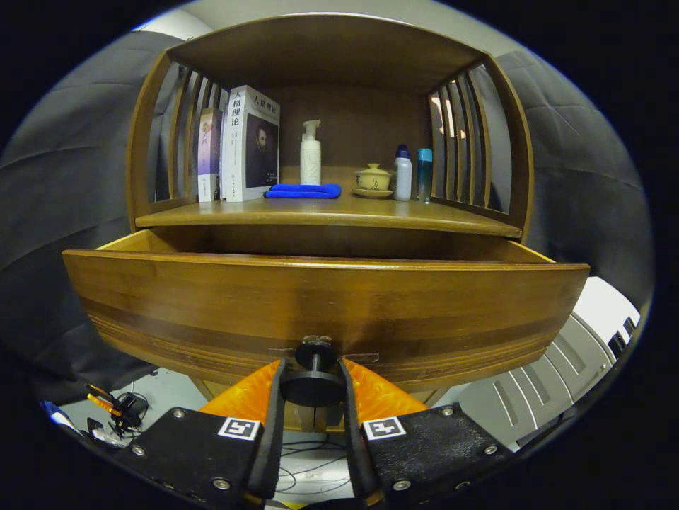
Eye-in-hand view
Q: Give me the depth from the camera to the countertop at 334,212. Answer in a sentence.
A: I'd estimate 10.2 inches.
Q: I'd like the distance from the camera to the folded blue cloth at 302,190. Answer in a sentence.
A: It's roughly 16.7 inches from the lens.
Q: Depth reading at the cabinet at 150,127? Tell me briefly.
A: Roughly 7.9 inches.
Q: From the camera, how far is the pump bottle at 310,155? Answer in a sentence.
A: The depth is 17.4 inches.
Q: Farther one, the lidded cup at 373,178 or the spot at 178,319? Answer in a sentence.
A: The more distant is the lidded cup at 373,178.
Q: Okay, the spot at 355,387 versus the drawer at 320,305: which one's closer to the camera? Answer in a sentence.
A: The spot at 355,387 is closest.
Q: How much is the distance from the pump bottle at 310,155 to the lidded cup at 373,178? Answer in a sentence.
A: It comes to 5.6 inches.
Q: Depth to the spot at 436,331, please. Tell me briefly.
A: About 5.4 inches.
